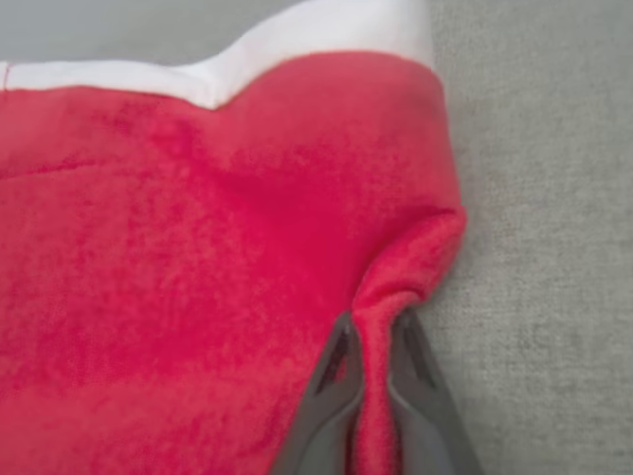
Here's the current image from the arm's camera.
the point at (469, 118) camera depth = 12.2 centimetres
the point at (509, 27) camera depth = 13.4 centimetres
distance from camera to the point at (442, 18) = 15.2 centimetres
